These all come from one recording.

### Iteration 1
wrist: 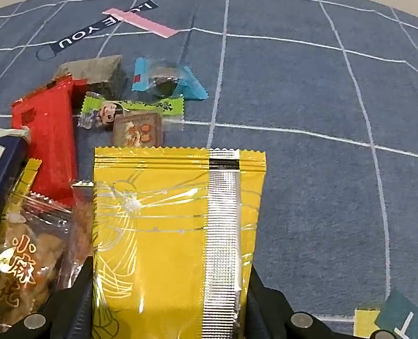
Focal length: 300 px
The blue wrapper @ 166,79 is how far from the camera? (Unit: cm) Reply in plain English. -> About 21.7 centimeters.
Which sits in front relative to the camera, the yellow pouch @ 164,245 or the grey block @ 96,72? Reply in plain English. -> the yellow pouch
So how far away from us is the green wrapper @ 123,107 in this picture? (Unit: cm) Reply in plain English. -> It's about 20.8 centimeters away.

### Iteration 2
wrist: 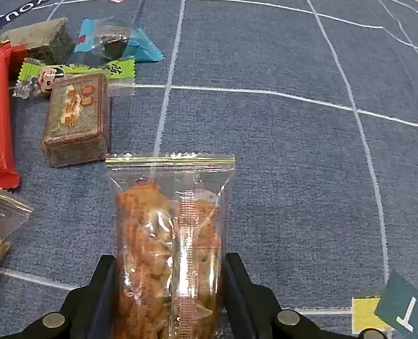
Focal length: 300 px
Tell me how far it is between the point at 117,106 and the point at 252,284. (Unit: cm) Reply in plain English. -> It comes to 12.9 centimeters.
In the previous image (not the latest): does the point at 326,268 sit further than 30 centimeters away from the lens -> No.
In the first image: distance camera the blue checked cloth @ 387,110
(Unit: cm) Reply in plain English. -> Somewhere near 22.8 centimeters.

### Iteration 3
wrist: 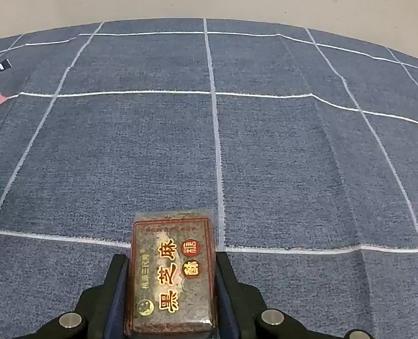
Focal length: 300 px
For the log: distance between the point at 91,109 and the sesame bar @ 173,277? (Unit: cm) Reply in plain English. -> Around 14.9 centimeters.
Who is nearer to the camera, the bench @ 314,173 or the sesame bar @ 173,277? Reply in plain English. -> The sesame bar is closer.
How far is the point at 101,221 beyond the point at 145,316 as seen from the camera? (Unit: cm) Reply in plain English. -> Something like 4.8 centimeters.
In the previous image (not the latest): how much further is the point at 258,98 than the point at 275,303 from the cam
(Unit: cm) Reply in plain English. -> by 9.7 centimeters
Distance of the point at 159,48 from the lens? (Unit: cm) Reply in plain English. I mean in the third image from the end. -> 27.5 centimeters.
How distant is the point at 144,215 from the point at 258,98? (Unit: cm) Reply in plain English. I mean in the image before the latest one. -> roughly 10.9 centimeters
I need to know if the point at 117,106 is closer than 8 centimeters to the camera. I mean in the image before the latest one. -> No.
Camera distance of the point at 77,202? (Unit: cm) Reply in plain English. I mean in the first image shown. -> Around 17.3 centimeters.
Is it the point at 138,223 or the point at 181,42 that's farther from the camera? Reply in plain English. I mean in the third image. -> the point at 181,42
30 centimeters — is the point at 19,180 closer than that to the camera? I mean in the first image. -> Yes.
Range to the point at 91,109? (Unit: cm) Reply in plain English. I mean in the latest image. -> Around 20.2 centimeters.
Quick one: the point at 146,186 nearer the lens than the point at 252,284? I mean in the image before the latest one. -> No.
